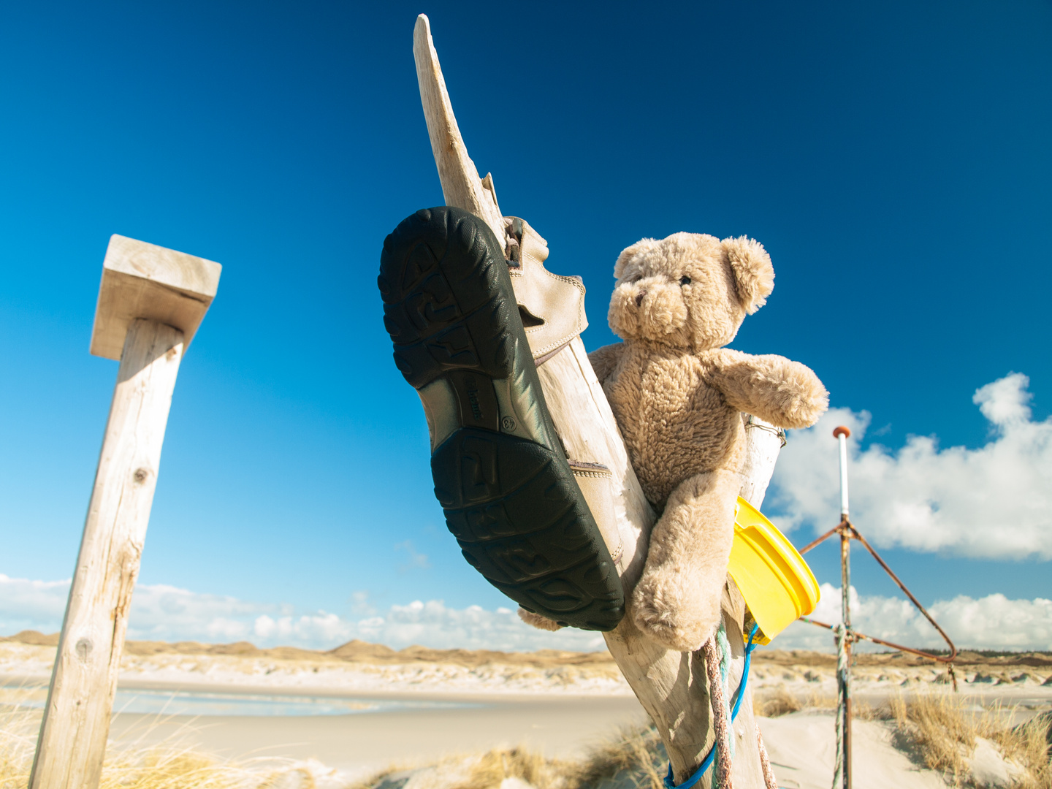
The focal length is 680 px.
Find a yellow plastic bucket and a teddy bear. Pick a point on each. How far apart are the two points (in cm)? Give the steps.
Yellow plastic bucket: pixel (769, 573), depth ≈ 55.7 cm
Teddy bear: pixel (693, 413), depth ≈ 53.2 cm
Gap across the image ≈ 14.9 cm
Depth gap = 55.7 - 53.2 = 2.5 cm
Distance = √(gap across the image² + depth gap²) = √(14.9² + 2.5²) = 15.1 cm
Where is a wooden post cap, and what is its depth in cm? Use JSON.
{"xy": [150, 291], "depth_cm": 97.2}
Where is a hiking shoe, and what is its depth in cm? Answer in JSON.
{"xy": [492, 421], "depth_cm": 43.5}
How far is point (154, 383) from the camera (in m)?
1.04
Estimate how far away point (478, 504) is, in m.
0.45
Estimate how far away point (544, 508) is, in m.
0.43
